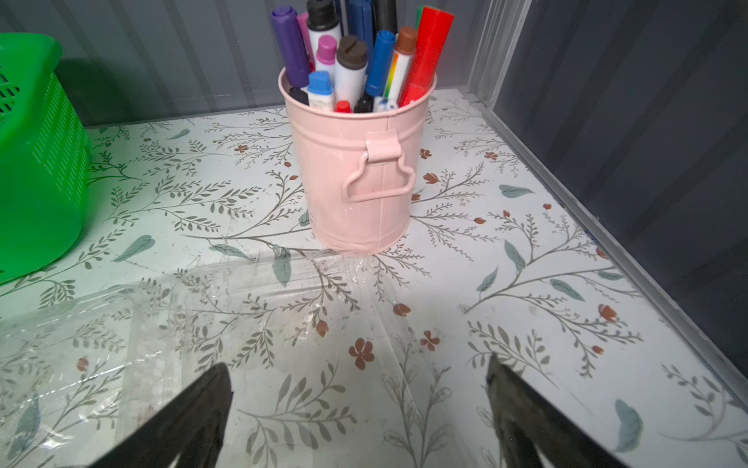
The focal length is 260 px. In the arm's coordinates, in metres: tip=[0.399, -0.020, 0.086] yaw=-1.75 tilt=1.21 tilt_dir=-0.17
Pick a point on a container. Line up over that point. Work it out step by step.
Container: pixel (357, 151)
Where the gripper would land: (363, 420)
Error right in the picture ~ -0.006 m
Error up in the picture ~ 0.111 m
Picture right, in the arm's axes = (cos(yaw), sin(yaw)) = (cos(-1.75), sin(-1.75)) = (-0.178, -0.984)
Picture up, in the arm's axes = (-sin(yaw), cos(yaw)) = (0.984, -0.178)
Move = error right * picture right + error up * picture up = -0.006 * (-0.178, -0.984) + 0.111 * (0.984, -0.178) = (0.110, -0.014) m
Target = tip + move = (0.399, -0.020) + (0.110, -0.014) = (0.509, -0.034) m
Distance to move = sqrt(0.110**2 + (-0.014)**2) = 0.111 m
Lined up already (within 0.02 m)? 0.111 >= 0.02, so no
